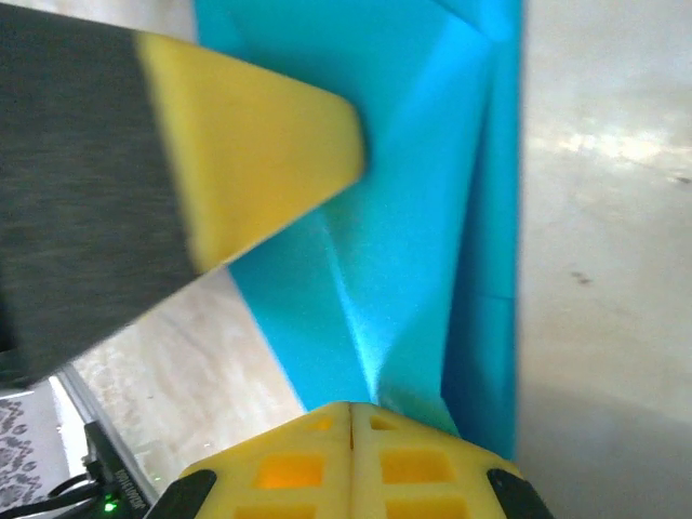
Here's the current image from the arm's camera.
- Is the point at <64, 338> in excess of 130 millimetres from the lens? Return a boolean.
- False
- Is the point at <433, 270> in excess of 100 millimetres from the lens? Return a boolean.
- False
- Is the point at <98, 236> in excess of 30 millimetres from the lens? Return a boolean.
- True
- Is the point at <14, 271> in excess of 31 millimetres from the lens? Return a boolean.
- True
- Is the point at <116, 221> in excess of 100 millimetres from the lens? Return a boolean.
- False
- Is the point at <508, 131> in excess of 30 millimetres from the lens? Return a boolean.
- True
